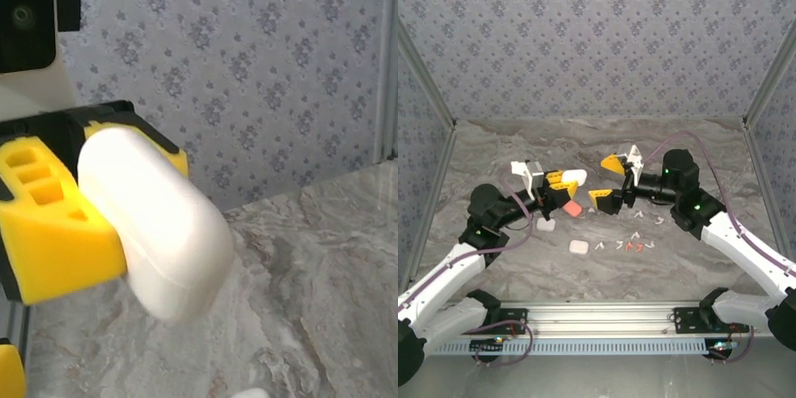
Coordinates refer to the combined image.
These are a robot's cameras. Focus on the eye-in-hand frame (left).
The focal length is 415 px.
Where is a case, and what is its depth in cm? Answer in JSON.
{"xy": [157, 220], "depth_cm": 10.4}
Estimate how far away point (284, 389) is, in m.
0.435
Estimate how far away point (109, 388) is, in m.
0.467
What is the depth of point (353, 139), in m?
0.831
